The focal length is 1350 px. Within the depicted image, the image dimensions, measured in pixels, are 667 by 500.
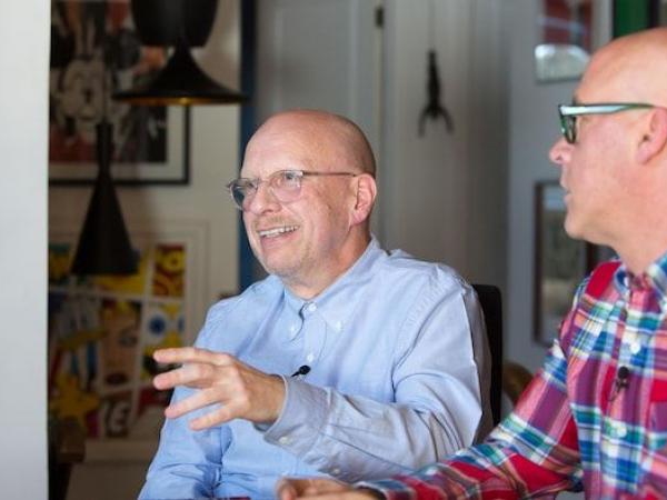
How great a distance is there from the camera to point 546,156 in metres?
4.60

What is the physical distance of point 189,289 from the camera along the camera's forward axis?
4.98 metres

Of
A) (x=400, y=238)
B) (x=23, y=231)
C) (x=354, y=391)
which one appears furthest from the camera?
(x=400, y=238)

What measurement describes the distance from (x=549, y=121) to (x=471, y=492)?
9.74 ft

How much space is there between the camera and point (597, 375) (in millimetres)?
1738

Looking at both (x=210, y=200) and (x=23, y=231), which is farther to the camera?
(x=210, y=200)

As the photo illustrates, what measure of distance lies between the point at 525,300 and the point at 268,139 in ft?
8.56

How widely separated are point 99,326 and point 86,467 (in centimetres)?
53

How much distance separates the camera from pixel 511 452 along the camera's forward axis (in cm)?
185

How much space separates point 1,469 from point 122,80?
8.00 ft

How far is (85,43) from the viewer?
4840 mm

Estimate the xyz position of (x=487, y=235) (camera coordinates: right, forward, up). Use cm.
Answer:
(61, 533, 6)

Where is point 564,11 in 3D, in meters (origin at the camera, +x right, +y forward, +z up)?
(0.78, 4.57, 0.81)

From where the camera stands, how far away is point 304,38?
210 inches

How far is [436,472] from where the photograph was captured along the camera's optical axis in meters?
1.77

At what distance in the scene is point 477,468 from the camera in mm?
1811

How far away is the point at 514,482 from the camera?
182 cm

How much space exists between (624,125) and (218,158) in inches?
137

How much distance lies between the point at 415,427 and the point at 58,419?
1.96 m

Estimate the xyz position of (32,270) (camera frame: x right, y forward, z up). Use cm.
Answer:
(-60, 268, -4)

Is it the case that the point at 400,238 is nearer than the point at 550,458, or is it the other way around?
the point at 550,458

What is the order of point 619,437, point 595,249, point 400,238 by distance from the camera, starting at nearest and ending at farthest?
1. point 619,437
2. point 595,249
3. point 400,238

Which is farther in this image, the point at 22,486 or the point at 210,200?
the point at 210,200
